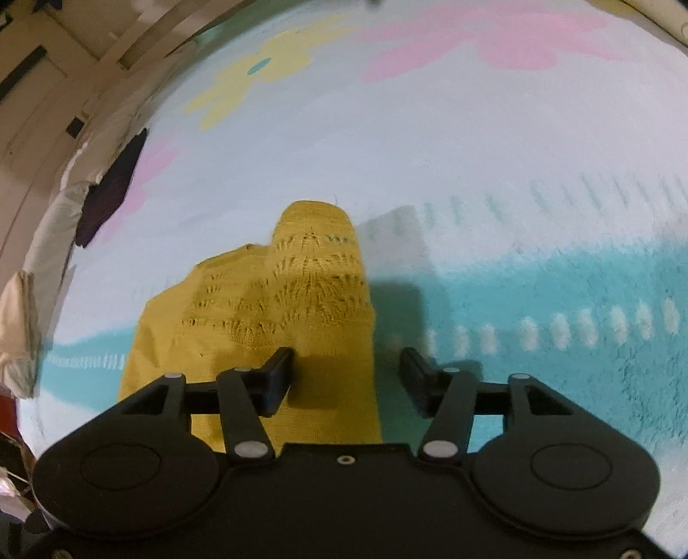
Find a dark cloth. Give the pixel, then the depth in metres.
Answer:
(112, 192), 0.514 metres

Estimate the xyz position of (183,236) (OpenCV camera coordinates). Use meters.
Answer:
(-0.181, -0.054, 0.320)

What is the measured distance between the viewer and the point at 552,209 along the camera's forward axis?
0.161 meters

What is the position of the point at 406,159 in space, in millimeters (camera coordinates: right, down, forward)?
(44, -93, 223)

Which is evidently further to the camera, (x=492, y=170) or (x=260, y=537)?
(x=492, y=170)

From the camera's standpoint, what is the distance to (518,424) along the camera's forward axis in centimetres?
6.2

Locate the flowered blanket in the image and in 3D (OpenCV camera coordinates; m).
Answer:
[493, 180], at (0.095, -0.068, 0.186)

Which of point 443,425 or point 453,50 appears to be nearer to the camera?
point 443,425

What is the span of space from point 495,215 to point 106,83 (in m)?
1.465

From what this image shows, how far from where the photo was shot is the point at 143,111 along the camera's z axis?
72.8cm

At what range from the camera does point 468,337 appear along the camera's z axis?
15.9cm

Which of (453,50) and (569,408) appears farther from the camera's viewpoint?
(453,50)

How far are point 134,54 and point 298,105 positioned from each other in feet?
3.791

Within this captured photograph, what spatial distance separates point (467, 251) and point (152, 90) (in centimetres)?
109.5

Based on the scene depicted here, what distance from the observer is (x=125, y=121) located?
2.254 feet

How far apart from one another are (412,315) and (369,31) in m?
0.415

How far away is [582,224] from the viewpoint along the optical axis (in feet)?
0.488

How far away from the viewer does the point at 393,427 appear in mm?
154

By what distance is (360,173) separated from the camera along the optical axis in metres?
0.237
